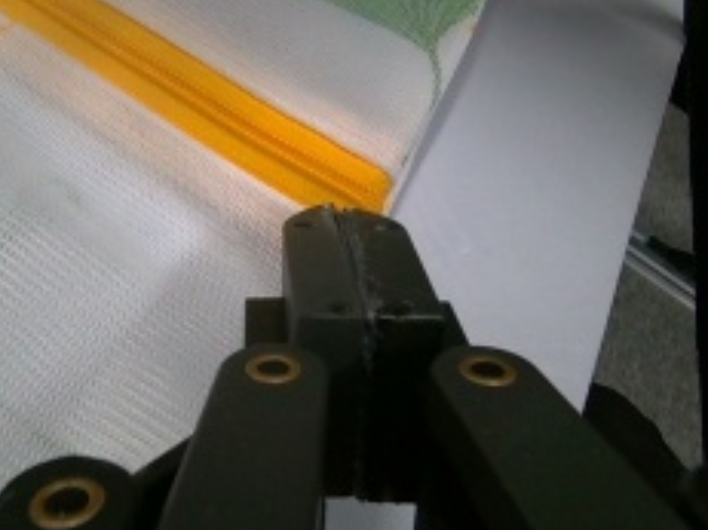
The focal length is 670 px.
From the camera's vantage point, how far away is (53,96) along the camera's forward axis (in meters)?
0.111

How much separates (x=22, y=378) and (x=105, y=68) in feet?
0.197

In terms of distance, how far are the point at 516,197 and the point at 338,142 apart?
4.1 centimetres

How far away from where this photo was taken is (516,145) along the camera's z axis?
153 mm

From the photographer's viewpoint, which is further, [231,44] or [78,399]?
[231,44]

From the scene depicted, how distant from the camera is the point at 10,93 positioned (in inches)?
4.24

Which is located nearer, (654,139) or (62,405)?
(62,405)

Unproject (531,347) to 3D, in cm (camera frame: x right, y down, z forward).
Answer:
(3.3, 1.5, 12.9)

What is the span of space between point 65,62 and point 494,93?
0.095 meters

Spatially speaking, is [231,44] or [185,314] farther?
[231,44]

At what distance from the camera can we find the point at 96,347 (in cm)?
9.6

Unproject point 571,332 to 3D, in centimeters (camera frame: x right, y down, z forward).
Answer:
(4.2, 1.3, 13.5)

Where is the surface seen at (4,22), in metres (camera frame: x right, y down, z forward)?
(-0.064, -0.044, 0.114)

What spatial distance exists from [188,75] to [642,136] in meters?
0.113

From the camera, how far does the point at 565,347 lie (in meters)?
0.133

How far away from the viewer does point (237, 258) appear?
112mm

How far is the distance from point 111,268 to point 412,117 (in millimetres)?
70

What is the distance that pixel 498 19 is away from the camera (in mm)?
172

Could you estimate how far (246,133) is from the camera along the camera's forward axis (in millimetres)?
125

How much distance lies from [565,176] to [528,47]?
0.038 metres

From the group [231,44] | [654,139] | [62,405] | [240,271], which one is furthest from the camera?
[654,139]

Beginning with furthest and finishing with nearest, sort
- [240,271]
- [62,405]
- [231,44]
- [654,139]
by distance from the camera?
[654,139] > [231,44] > [240,271] > [62,405]

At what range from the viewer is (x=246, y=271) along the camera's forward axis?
0.368 feet
